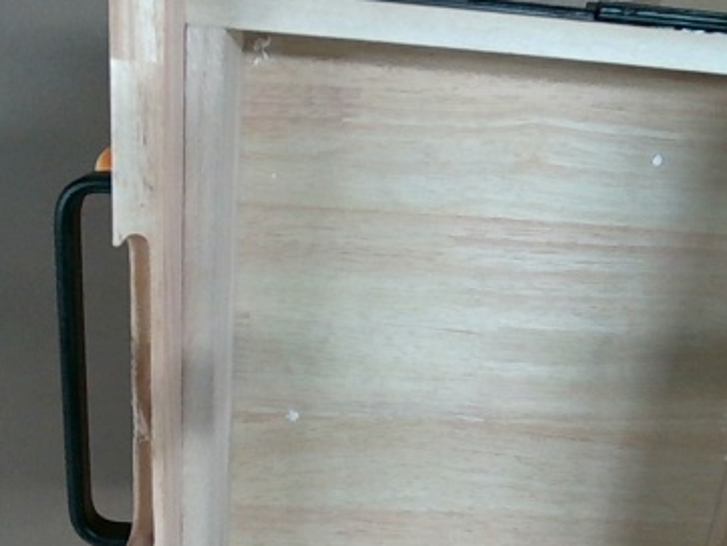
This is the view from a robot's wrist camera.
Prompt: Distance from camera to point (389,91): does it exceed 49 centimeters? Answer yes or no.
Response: No

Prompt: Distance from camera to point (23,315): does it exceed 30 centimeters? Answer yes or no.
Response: Yes

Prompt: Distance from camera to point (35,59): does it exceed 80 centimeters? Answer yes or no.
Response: No

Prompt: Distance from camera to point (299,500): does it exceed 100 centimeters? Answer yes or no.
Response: No

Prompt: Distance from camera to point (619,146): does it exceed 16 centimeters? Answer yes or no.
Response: Yes

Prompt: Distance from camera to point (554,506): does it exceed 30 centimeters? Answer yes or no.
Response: Yes

